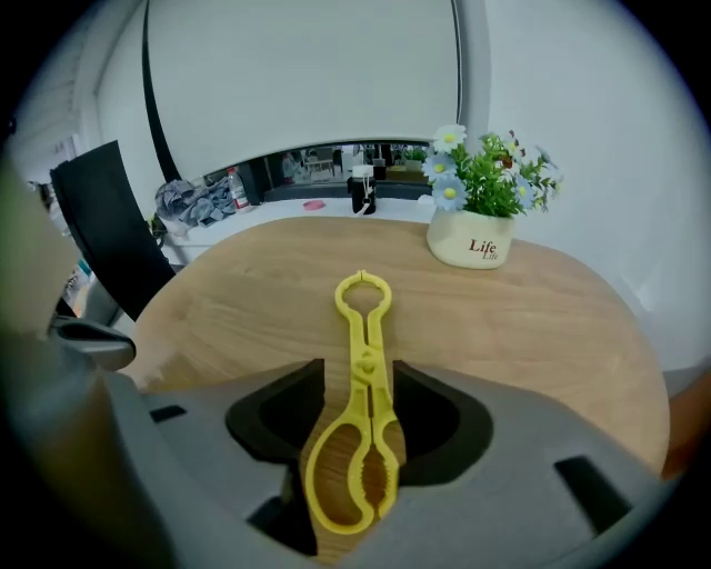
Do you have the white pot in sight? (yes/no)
Yes

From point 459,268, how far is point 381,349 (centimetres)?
16.9

